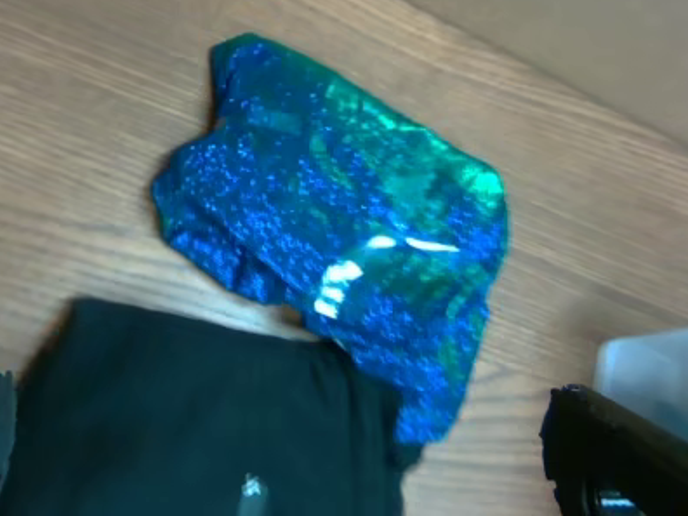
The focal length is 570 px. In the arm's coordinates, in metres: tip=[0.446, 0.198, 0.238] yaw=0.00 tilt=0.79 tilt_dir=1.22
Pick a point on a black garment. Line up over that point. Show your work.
Black garment: at (186, 412)
Where the gripper would land: (144, 376)
Offset right in the picture ≈ 0.023 m
Offset up in the picture ≈ -0.018 m
Picture right, in the arm's axes = (cos(yaw), sin(yaw)) = (cos(0.00), sin(0.00)) = (1.000, 0.000)
Picture up, in the arm's axes = (-sin(yaw), cos(yaw)) = (0.000, 1.000)
Move = offset right × picture right + offset up × picture up = 0.023 × (1.000, 0.000) + (-0.018) × (0.000, 1.000) = (0.023, -0.018) m
New position = tip + move = (0.446, 0.198) + (0.023, -0.018) = (0.469, 0.180) m
Distance to move = √(0.023² + (-0.018)²) = 0.029 m
Lined up before the move (within 0.02 m)? 0.029 ≥ 0.02, so no
